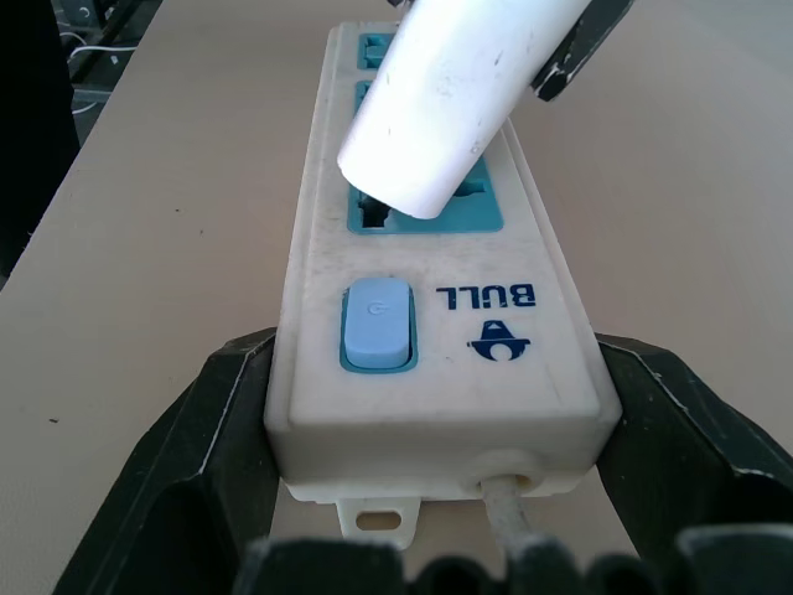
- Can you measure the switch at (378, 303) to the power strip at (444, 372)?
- 1.6 cm.
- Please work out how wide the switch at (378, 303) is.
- 1.1 cm.
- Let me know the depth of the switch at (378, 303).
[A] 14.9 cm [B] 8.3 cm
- [B]
